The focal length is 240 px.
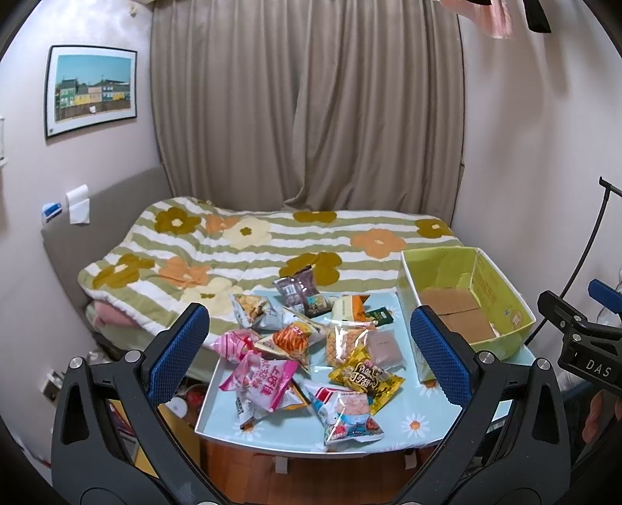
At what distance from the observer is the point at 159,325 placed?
0.691 m

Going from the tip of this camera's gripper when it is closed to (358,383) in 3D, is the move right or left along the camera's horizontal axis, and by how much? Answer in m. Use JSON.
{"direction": "right", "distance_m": 0.080}

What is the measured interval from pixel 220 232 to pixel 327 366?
110.7cm

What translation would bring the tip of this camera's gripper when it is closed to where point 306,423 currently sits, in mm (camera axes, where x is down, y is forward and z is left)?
(282, 187, 8)

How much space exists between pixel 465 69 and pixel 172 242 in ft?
6.897

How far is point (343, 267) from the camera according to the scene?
105.1 cm

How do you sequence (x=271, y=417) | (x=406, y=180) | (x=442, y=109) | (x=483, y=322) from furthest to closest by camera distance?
(x=406, y=180) → (x=442, y=109) → (x=483, y=322) → (x=271, y=417)

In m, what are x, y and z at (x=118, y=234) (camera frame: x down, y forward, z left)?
(-0.020, 1.023, 1.086)

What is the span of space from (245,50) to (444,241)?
170.7cm

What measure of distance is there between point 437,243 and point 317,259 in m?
0.666

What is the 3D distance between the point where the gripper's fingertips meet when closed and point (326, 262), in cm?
95.0

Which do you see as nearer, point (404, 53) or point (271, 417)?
point (271, 417)

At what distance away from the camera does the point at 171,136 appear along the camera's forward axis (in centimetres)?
144.1

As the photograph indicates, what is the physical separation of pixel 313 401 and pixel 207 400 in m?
0.192

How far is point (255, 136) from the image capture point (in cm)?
148.5

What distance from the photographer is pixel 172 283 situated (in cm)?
85.4

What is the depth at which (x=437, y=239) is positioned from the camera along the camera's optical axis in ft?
3.976

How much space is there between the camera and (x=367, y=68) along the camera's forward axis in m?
1.209

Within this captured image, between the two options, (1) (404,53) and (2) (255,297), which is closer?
(2) (255,297)

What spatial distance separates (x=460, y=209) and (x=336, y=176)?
899 mm

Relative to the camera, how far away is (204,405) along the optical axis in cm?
31.7

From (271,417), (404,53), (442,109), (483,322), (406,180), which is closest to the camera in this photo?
(271,417)

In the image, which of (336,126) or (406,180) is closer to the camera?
(336,126)

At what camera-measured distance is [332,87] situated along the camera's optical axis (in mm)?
1234

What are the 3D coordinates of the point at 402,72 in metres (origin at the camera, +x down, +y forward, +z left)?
(-1.042, 1.159, -0.575)

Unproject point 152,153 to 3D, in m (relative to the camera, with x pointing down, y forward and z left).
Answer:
(-0.627, 1.410, 1.182)

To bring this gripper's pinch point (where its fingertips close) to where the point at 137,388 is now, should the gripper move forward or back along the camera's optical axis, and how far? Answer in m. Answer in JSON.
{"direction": "back", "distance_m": 0.081}
